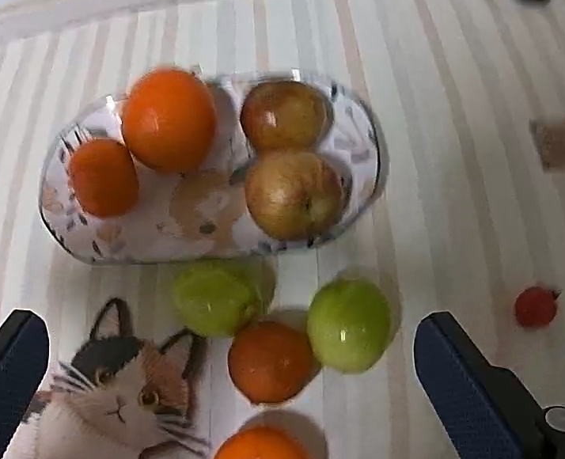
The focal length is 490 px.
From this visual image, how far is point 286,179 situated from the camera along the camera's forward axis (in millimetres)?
314

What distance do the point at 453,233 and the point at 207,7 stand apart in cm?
34.3

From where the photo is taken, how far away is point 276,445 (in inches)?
10.92

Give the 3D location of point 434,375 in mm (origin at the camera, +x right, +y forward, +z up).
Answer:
(35, 106, -34)

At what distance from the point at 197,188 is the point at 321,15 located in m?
0.224

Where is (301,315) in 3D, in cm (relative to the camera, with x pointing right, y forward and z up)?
(1.4, 35.1, -6.2)

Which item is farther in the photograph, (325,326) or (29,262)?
(29,262)

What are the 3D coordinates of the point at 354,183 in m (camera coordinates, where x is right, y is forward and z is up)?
(0.054, 0.367, 0.034)

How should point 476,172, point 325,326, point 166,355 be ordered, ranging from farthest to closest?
point 476,172
point 166,355
point 325,326

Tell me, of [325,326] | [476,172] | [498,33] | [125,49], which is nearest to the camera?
[325,326]

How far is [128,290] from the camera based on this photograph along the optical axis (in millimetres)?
372

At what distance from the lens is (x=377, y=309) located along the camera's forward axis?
0.301 metres

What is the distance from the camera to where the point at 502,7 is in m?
0.443

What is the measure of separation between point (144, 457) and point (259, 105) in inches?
10.68

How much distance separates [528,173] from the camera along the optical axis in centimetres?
37.2

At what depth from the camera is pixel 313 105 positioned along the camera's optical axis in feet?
1.150

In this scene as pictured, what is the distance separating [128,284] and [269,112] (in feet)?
0.566

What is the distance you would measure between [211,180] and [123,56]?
194mm

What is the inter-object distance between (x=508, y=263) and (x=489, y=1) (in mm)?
287

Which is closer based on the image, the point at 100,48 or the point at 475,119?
the point at 475,119

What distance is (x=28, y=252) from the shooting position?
0.394 m

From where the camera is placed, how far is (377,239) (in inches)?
14.42

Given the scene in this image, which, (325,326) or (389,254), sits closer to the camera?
(325,326)
